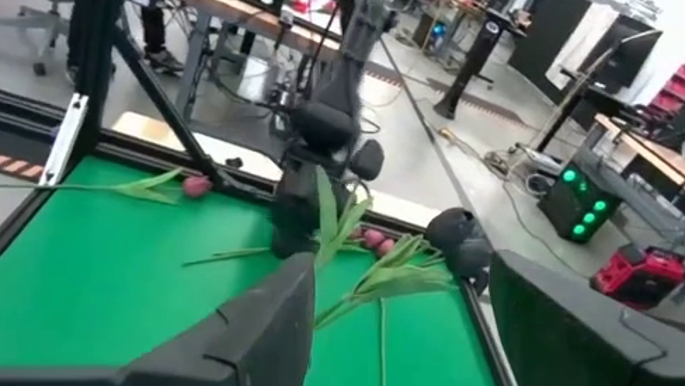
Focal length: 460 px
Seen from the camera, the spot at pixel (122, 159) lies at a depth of 2.6 ft.
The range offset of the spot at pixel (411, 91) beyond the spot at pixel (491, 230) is 6.2 ft.
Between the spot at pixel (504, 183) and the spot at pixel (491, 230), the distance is 3.2 ft.
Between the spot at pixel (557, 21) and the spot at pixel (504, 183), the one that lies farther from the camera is the spot at pixel (557, 21).
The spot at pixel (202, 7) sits 6.2 ft from the camera.
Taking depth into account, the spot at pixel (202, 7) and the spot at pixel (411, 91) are 11.2 ft apart.
